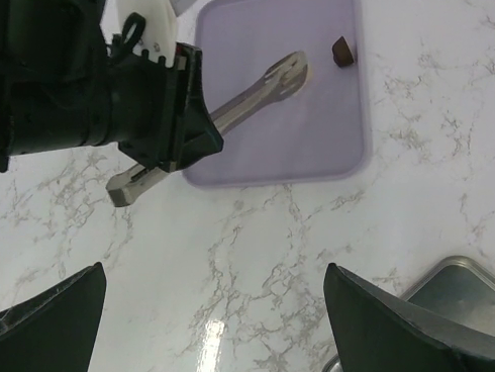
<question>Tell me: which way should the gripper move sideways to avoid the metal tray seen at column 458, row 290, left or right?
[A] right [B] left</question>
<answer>B</answer>
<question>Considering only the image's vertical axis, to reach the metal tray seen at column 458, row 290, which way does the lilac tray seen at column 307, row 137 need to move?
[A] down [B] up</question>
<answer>A</answer>
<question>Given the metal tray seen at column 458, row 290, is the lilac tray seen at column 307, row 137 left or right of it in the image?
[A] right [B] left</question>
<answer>B</answer>
